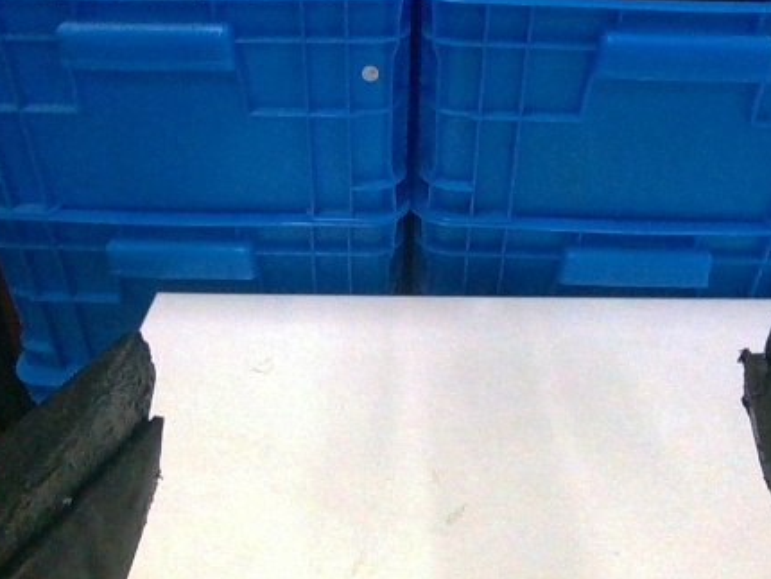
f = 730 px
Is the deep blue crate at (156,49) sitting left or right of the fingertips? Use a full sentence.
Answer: The deep blue crate at (156,49) lies to the gripper's left.
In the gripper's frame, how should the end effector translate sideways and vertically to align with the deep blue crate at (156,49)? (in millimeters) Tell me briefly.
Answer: Move the gripper 144 mm left and 71 mm down.
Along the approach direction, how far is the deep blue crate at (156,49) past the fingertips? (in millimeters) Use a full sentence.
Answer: In the pointing direction, the distance still to close between the jaws and the deep blue crate at (156,49) is 332 mm.
